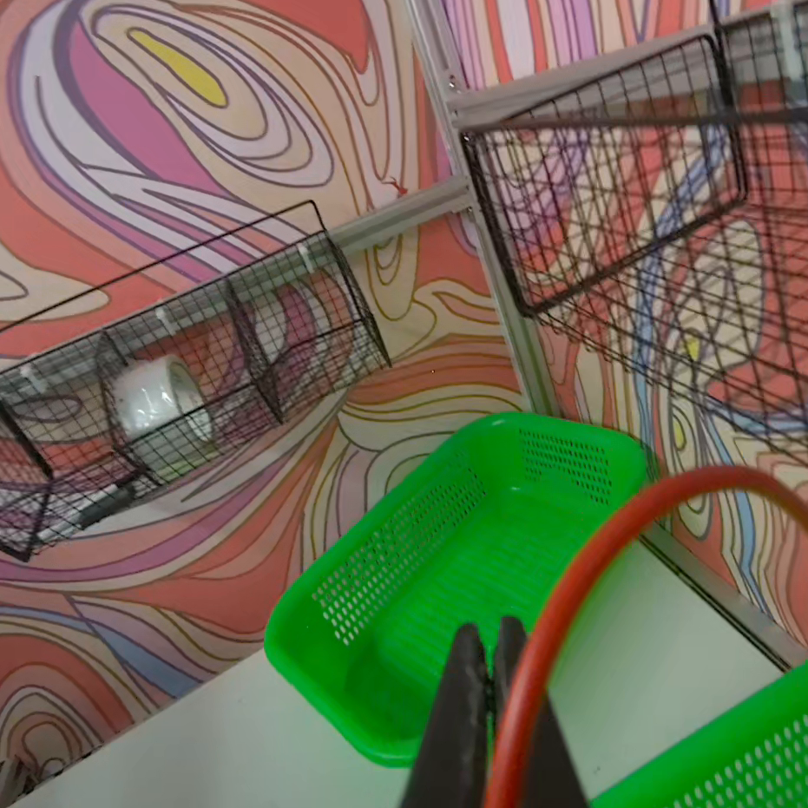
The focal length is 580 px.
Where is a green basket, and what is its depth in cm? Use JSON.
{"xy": [464, 545], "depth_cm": 71.4}
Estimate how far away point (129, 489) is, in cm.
54.5
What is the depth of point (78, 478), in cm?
61.7
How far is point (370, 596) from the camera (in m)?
0.650
